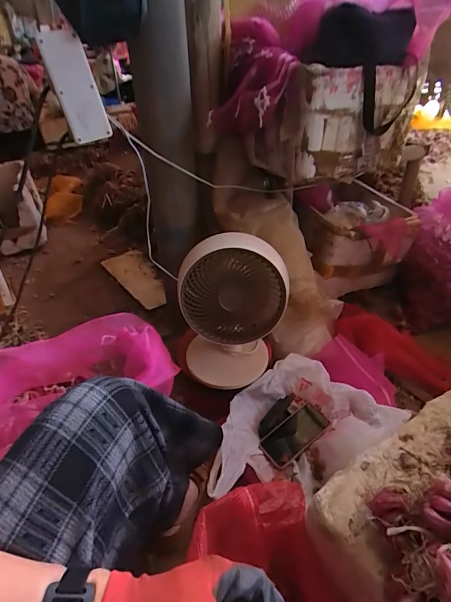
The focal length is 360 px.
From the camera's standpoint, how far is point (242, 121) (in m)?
0.932

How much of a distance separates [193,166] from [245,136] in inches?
9.84

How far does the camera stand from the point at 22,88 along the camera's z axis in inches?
88.51

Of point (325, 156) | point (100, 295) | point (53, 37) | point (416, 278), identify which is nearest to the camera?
point (53, 37)

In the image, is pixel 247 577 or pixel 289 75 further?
pixel 289 75

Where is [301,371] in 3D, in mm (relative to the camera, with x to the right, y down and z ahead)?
(194, 178, 916)

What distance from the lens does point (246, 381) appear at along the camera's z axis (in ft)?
2.872

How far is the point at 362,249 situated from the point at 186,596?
1117mm

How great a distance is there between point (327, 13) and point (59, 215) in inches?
70.84

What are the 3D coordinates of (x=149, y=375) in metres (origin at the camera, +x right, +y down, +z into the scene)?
(-0.132, 0.129, 0.624)

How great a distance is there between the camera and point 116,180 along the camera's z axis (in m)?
1.993

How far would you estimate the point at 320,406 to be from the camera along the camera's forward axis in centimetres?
89.5

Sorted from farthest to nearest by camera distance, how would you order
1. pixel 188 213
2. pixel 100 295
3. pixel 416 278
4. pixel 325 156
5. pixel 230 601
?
1. pixel 100 295
2. pixel 416 278
3. pixel 188 213
4. pixel 325 156
5. pixel 230 601

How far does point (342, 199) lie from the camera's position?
157.5 cm

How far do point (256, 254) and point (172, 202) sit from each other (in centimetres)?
42.4

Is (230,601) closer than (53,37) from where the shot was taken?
Yes

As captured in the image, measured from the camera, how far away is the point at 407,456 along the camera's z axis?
52.3 centimetres

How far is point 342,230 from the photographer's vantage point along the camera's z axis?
1.119m

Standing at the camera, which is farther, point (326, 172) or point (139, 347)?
point (326, 172)

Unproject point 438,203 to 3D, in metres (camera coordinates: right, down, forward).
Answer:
(0.797, -0.364, 1.353)

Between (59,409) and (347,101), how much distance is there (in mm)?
874

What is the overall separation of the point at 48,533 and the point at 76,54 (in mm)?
727

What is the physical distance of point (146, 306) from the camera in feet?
4.590
